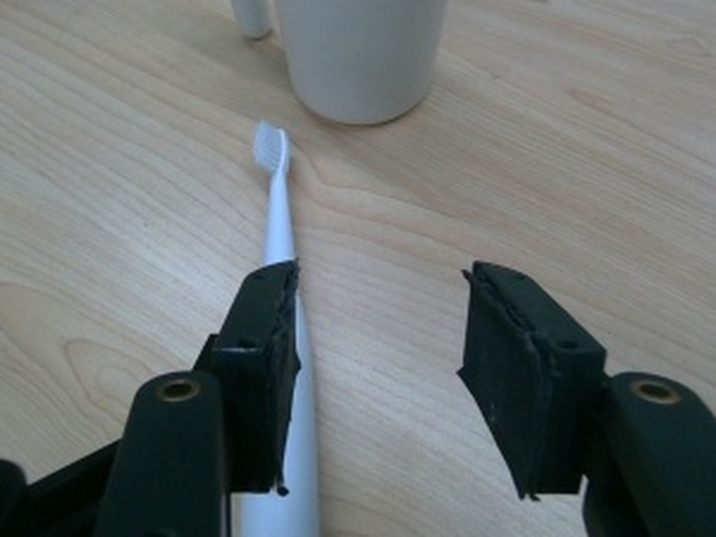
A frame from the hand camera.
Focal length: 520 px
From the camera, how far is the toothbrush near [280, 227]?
21.3cm.
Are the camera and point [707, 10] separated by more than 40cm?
No.
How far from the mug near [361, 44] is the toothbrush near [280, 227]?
8.0cm.
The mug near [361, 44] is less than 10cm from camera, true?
No.
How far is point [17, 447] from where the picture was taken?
18.6cm.
